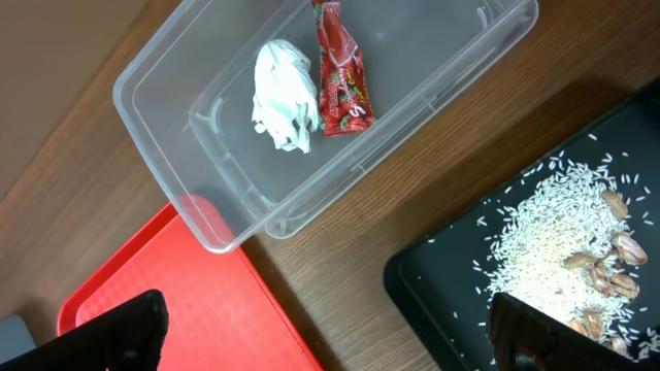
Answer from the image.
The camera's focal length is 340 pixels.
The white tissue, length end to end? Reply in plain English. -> Lengthwise, the white tissue comes in at around 0.101 m.
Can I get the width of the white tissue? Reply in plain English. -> From the image, the width of the white tissue is estimated at 0.059 m.
